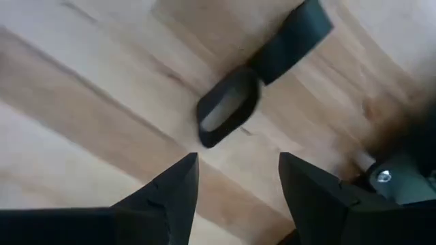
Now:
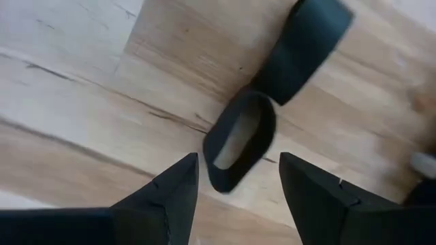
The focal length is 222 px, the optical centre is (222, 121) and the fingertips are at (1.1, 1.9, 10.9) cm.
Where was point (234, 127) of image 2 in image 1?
[223, 97]
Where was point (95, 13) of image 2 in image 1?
out of view
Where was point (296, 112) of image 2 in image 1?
[273, 94]
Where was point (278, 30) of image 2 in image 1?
[277, 25]
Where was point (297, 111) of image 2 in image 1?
[275, 94]
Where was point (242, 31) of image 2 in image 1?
[248, 19]
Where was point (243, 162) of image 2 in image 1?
[224, 128]
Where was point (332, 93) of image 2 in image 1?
[305, 85]
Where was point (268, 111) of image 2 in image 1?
[254, 91]
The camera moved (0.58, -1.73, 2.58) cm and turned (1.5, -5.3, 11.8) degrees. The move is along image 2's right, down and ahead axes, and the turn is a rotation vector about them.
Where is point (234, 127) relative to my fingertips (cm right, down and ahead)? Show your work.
Match in image 1: (223, 97)
Lens distortion: small
Without the rotation = (223, 97) rotated by (-1.5, 5.3, -11.8) degrees = (239, 101)
Parallax in y = 101 - 127 = -26 px
Pixels from centre = 101 - 121 = -20 px
Depth = (focal length · move down - pixels from centre · move ahead) / parallax = (222 · (-1.73) - (-20) · 2.58) / (-26) = (-384.06 - (-51.6)) / (-26) = -332.46 / (-26) = 12.8 cm
Right of the camera = (x - centre x) · depth / focal length = (234 - 222) · 12.8 / 222 = 0.7 cm
Down from the camera = (y - centre y) · depth / focal length = (127 - 121) · 12.8 / 222 = 0.3 cm
Offset = (right, down, depth) - fingertips = (0.7, 0.3, 12.8) - (1.1, 1.9, 10.9) = (-0.4, -1.6, 1.9) cm
Would the fingertips close on that exact spot? no
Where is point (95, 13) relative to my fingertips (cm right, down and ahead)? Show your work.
Match in image 1: out of view, so can't triangulate
Estimated depth ≈ 9.9 cm
Right of the camera ≈ -5.8 cm
Down from the camera ≈ -4.9 cm
Offset = (right, down, depth) - fingertips = (-5.8, -4.9, 9.9) - (1.1, 1.9, 10.9) = (-6.9, -6.8, -1.0) cm
Would the fingertips close on that exact spot? no
